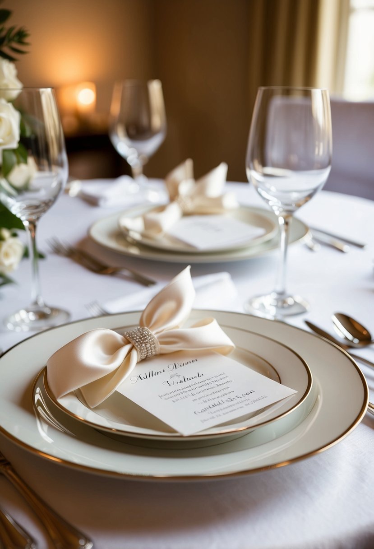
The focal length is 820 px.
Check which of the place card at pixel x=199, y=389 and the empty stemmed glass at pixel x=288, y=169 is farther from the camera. The empty stemmed glass.
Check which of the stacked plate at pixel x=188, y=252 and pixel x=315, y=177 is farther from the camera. The stacked plate at pixel x=188, y=252.
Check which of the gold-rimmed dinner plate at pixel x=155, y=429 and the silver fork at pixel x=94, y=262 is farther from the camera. The silver fork.
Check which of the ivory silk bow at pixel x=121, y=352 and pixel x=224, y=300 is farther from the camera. Pixel x=224, y=300.
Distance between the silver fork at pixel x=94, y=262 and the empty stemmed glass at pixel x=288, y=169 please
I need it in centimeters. 26.9 cm.
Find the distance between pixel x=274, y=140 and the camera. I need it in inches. 33.5 in.
